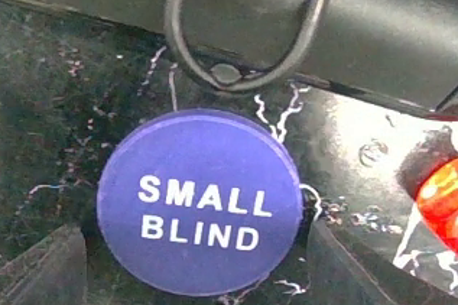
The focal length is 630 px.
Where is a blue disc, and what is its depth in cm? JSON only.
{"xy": [201, 184], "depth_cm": 13.1}
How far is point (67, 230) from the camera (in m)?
0.137
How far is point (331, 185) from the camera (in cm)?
14.8
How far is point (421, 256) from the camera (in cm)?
15.6
